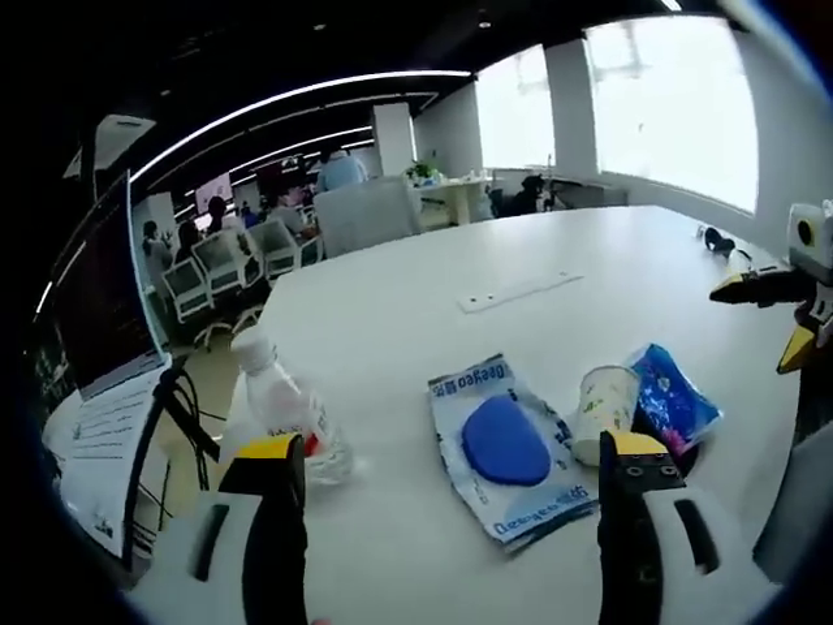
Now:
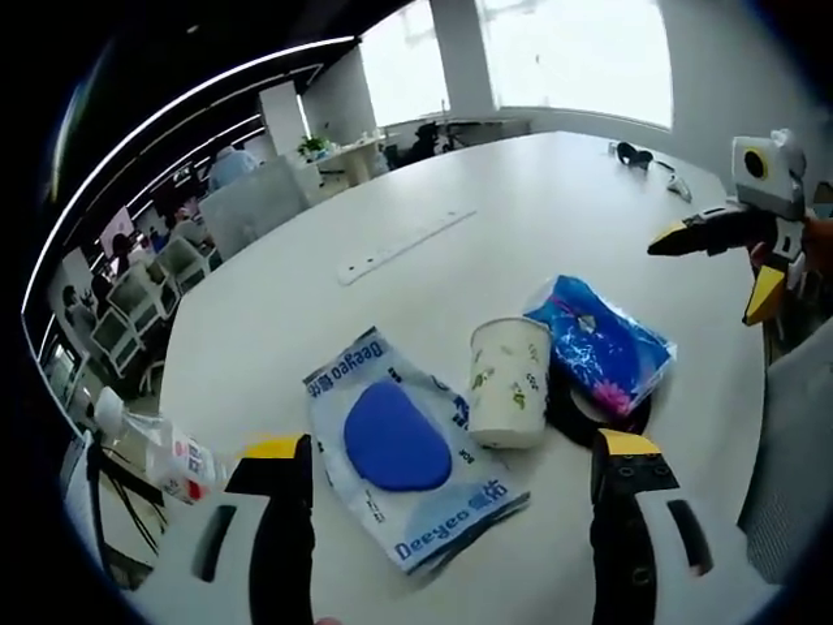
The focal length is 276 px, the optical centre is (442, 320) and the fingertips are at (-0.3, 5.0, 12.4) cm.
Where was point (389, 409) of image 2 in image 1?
[505, 419]
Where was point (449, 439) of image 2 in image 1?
[550, 450]
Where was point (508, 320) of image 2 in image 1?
[617, 368]
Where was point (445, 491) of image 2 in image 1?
[540, 489]
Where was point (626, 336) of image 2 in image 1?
[690, 398]
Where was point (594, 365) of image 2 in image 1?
[664, 414]
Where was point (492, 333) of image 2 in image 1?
[604, 375]
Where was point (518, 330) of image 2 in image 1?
[623, 376]
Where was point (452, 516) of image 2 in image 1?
[543, 507]
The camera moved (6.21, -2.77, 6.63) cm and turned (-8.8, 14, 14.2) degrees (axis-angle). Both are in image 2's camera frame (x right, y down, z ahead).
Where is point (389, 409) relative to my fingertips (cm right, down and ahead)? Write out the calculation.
In image 1: (505, 419)
Lens distortion: too large to triangulate
Depth: about 22.9 cm
Right of the camera: about -4.6 cm
Down from the camera: about 7.7 cm
Offset = (right, down, depth) - fingertips = (-4.6, 7.7, 22.9) - (-0.3, 5.0, 12.4) = (-4.3, 2.7, 10.5) cm
Is that point where the fingertips would close? no
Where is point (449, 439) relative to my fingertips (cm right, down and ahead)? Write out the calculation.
In image 1: (550, 450)
Lens distortion: too large to triangulate
Depth: about 20.6 cm
Right of the camera: about 0.5 cm
Down from the camera: about 9.5 cm
Offset = (right, down, depth) - fingertips = (0.5, 9.5, 20.6) - (-0.3, 5.0, 12.4) = (0.8, 4.5, 8.2) cm
Is that point where the fingertips would close? no
